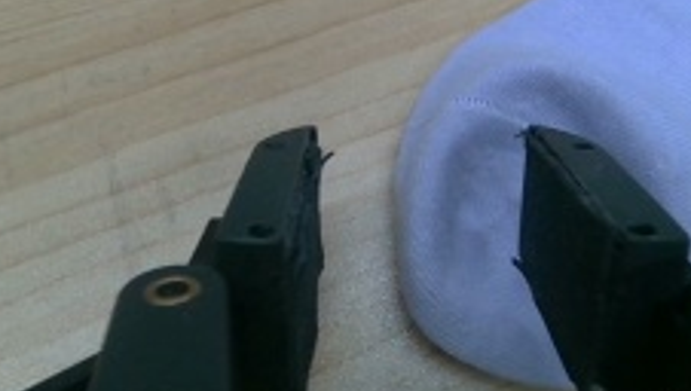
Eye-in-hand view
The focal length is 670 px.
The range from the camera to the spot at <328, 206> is 12.5 cm.
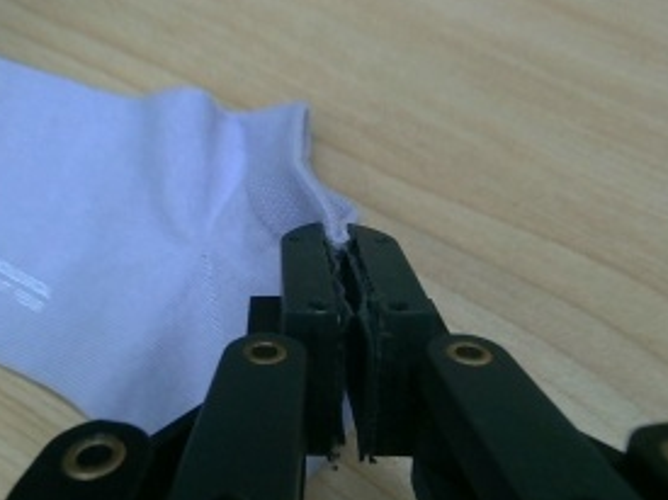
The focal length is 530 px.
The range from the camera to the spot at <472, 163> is 14.0 cm.
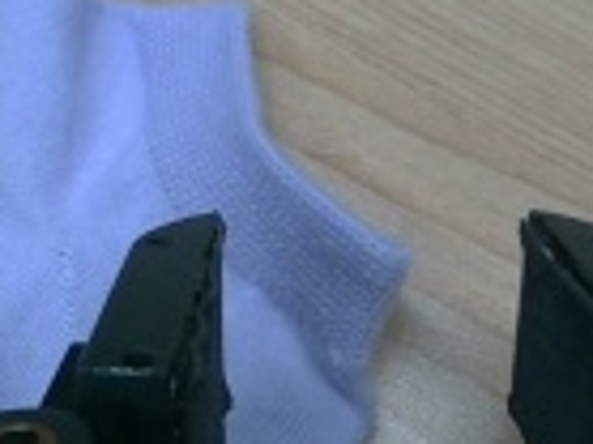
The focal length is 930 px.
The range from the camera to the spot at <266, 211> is 11.9 cm.
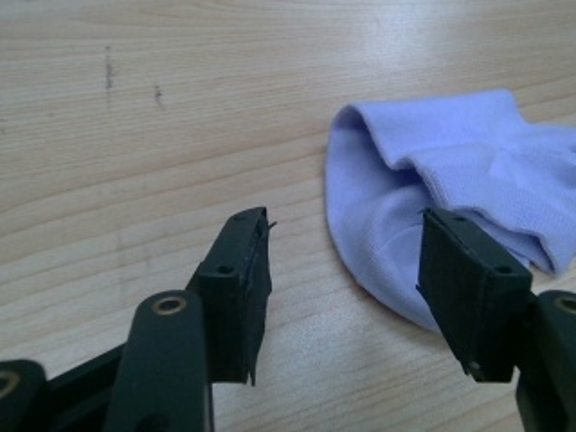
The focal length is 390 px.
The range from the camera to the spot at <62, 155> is 15.9 cm.
